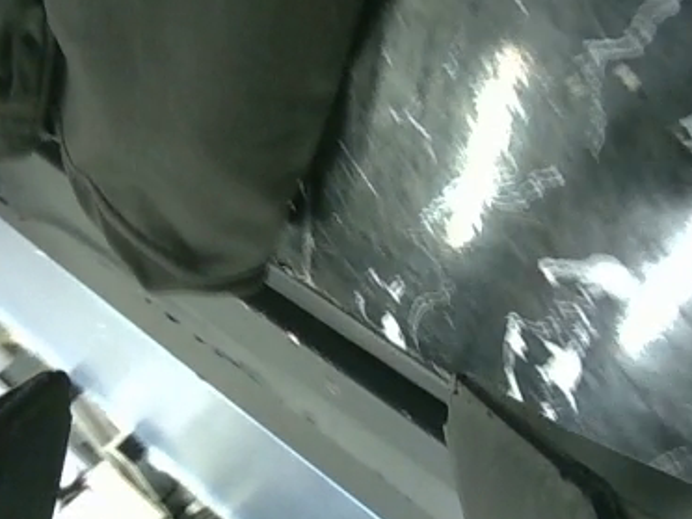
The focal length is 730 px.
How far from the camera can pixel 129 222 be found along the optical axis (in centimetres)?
19.6

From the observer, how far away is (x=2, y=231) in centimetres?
47.2

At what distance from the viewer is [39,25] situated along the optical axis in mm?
181

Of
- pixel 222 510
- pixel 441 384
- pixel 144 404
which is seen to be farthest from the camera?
pixel 222 510

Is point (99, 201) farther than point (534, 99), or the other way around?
point (99, 201)

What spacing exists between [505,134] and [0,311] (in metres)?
0.764

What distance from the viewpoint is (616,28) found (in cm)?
11.4

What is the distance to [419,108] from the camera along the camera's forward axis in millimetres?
151

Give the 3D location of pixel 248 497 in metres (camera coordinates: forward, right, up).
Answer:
(0.570, -0.078, -0.191)

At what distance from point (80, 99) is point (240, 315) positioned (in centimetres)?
14.0

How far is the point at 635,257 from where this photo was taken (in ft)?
0.469

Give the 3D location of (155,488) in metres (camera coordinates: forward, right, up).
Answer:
(0.833, -0.226, -0.271)

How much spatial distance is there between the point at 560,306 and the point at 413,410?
103 millimetres

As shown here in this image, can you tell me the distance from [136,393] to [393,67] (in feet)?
1.583

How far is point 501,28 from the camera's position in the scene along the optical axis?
0.126 metres

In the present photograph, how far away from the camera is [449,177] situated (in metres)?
0.160

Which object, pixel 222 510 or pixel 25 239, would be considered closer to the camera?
pixel 25 239

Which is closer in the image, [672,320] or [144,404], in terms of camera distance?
[672,320]

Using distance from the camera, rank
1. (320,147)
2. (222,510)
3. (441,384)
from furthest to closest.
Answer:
(222,510), (441,384), (320,147)

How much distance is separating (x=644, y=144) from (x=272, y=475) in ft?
1.226

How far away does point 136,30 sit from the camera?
14.3 cm

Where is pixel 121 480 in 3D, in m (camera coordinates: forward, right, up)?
(0.957, -0.307, -0.303)

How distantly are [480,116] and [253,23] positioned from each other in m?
0.046
